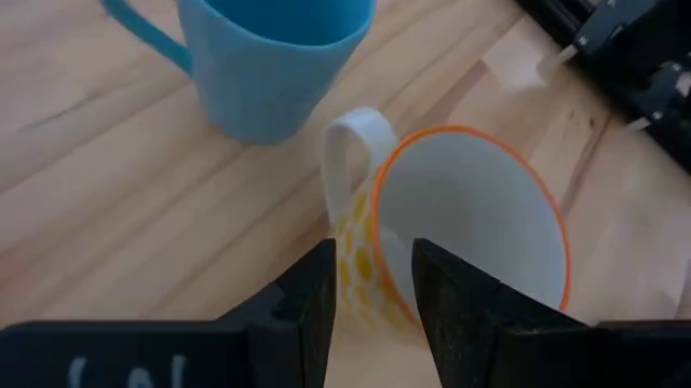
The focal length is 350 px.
With zero at the image's left edge, would a horizontal ruler reading at the blue mug at 262,58 exceed one at the yellow-dotted mug at 451,190?
No

Would moving the yellow-dotted mug at 451,190 a bit to the right, as the camera sees it, bring it sideways closer to the blue mug at 262,58?
No

